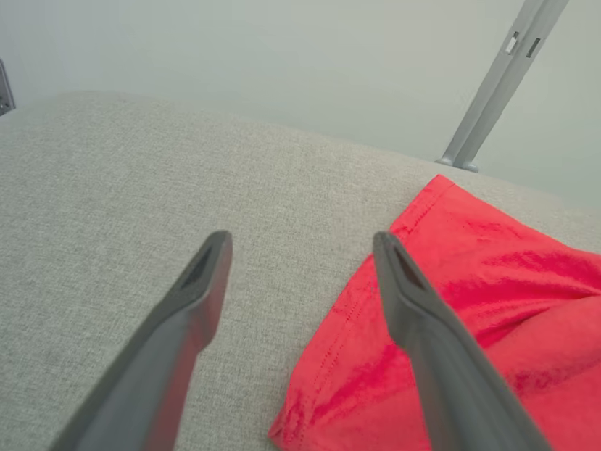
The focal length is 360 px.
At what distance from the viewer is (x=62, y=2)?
0.566 meters

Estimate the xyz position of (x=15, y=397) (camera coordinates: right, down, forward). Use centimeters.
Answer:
(-13.1, 8.0, 15.5)

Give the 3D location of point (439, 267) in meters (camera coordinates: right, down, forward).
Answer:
(0.102, 0.031, 0.264)

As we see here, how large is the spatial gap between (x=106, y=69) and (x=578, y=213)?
2.516 ft

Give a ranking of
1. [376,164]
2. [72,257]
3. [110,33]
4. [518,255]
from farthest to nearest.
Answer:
[110,33] → [376,164] → [518,255] → [72,257]

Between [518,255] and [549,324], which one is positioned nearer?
[549,324]

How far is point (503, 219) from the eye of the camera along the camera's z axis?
0.327 meters

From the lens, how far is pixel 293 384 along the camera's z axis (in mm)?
171

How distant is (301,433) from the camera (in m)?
0.158

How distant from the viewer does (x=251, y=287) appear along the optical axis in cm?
22.5

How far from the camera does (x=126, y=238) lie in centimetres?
23.4

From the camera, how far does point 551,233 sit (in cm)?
35.8

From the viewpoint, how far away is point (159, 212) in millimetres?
257

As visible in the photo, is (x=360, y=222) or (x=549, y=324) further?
(x=360, y=222)

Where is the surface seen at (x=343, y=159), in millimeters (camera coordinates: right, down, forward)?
(47, -72, 384)

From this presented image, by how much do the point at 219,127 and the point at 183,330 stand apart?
0.329 metres

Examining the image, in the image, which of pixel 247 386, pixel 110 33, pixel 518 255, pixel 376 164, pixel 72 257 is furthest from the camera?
pixel 110 33

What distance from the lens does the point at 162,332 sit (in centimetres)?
7.3

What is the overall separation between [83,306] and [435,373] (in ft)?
0.632

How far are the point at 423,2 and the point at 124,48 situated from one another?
516 mm

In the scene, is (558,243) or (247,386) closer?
(247,386)

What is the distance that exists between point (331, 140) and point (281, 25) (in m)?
0.301

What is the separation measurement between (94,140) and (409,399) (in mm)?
318
